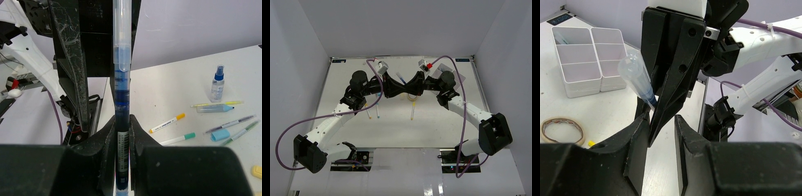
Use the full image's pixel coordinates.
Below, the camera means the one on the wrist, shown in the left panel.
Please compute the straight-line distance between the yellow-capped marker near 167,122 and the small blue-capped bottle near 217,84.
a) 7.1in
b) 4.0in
a)
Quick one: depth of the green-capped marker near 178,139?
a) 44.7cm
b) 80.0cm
a)
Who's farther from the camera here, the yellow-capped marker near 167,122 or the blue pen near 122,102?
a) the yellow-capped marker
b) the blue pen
a)
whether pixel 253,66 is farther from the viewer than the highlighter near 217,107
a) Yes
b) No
a)
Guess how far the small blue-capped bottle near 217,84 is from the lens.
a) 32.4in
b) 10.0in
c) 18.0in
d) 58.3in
c)
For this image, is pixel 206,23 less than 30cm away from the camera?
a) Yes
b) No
b)
